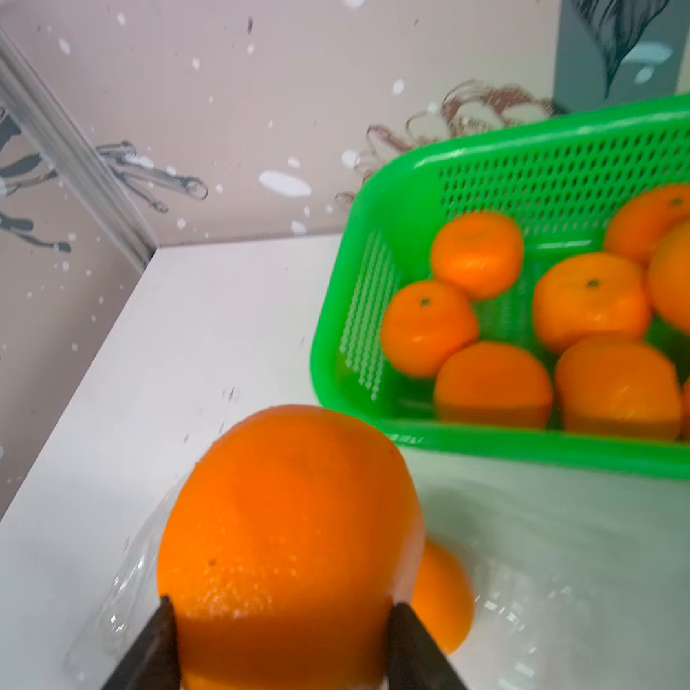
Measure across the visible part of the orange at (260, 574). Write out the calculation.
True size: about 4.9 cm
Opposite edges: (160, 547), (389, 610)
Apparent size = sqrt((389 - 160)^2 + (610 - 547)^2) = 238 px
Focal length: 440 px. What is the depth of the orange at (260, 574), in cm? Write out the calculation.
Depth = focal length * true size / apparent size = 440 * 4.9 / 238 = 9.1 cm
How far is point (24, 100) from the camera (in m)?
0.515
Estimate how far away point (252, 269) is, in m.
0.548
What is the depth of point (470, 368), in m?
0.300
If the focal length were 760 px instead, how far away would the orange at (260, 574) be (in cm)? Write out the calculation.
Depth = focal length * true size / apparent size = 760 * 4.9 / 238 = 15.6 cm
